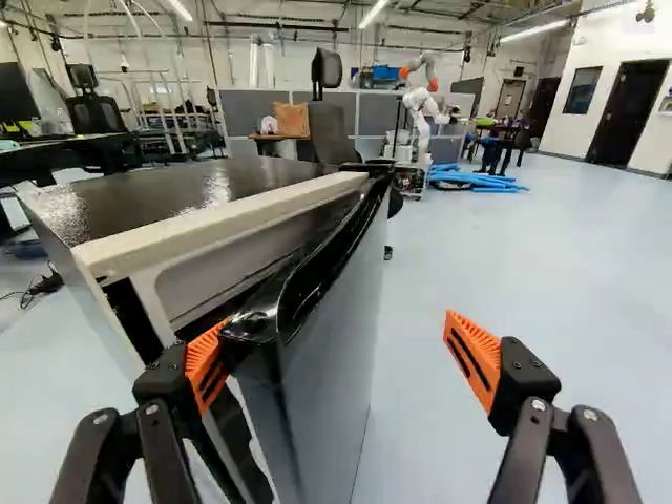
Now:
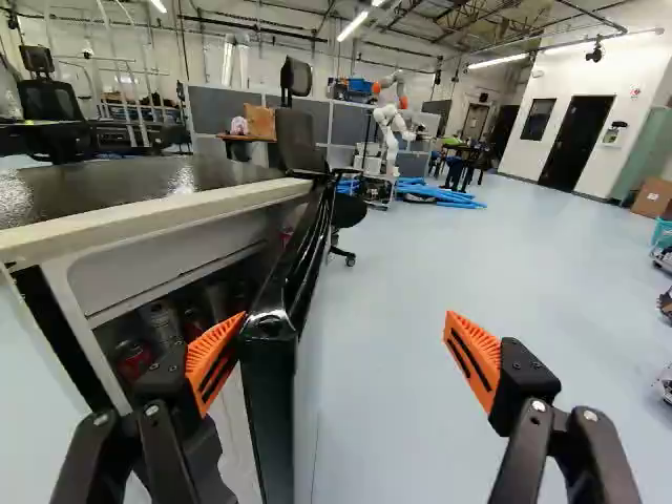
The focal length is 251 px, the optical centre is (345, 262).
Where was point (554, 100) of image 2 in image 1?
[600, 68]
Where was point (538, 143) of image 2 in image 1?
[583, 117]
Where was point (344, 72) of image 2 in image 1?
[368, 60]
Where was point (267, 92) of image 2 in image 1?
[293, 89]
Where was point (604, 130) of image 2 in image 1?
[660, 98]
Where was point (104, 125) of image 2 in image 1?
[145, 135]
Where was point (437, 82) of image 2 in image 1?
[466, 60]
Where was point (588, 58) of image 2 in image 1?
[638, 18]
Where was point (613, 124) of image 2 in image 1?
[670, 90]
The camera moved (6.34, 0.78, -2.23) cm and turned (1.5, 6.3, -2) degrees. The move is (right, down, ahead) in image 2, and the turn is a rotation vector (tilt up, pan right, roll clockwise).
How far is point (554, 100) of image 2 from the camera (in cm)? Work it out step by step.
In image 1: (600, 68)
Lens distortion: too large to triangulate
Depth by eye ~ 591.5 cm
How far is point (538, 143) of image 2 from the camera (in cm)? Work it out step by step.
In image 1: (583, 117)
Lens distortion: too large to triangulate
Depth by eye ~ 637.5 cm
